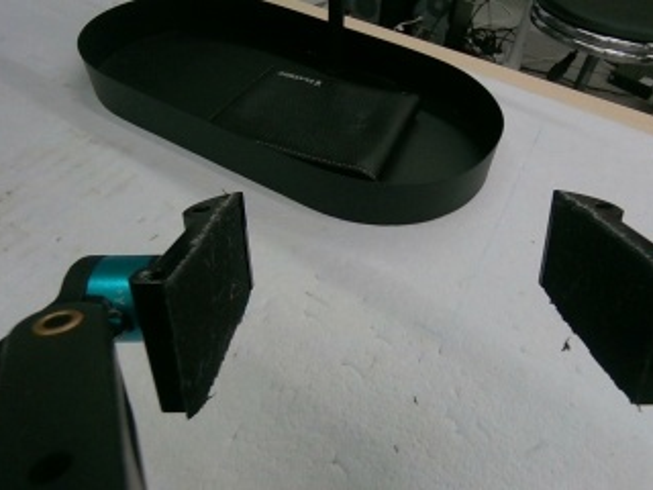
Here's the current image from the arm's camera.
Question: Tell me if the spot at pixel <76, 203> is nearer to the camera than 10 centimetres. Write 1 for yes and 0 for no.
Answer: 0

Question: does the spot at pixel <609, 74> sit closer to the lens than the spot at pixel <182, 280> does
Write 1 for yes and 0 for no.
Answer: 0

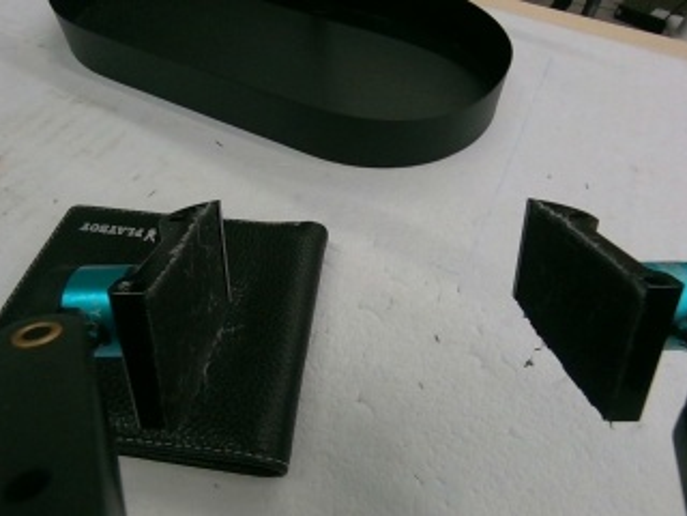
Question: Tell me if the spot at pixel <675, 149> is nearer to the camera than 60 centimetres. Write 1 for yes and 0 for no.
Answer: 1

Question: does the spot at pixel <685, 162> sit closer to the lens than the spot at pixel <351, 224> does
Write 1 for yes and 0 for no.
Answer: 0

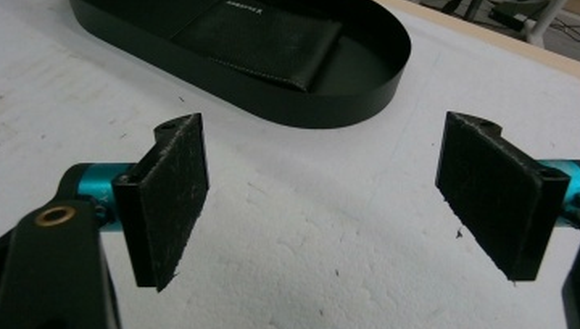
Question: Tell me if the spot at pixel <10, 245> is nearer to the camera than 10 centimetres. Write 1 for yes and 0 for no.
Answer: 1

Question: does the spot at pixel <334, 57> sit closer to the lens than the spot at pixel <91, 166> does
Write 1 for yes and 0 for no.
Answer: 0

